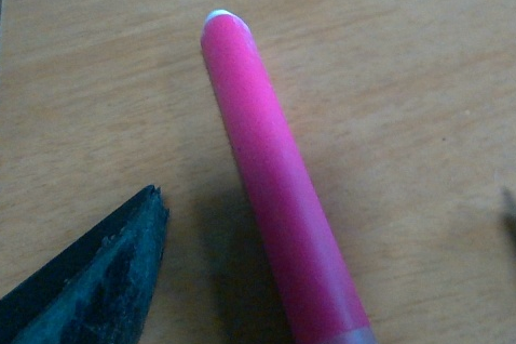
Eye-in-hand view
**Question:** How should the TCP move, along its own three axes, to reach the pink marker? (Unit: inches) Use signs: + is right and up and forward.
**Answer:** [-0.5, +0.2, -0.1]

